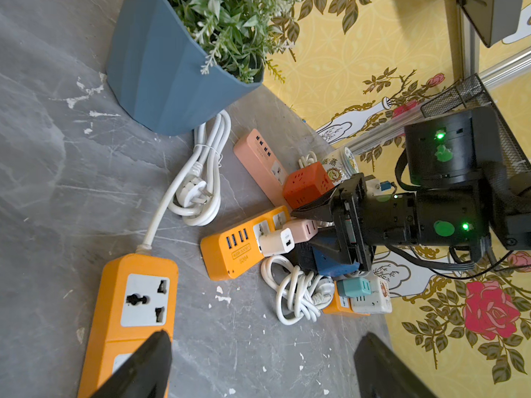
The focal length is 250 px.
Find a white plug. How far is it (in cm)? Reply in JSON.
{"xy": [276, 243], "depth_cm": 30.3}
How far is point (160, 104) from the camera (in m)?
0.240
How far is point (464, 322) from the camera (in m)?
0.639
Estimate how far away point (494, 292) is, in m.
0.614
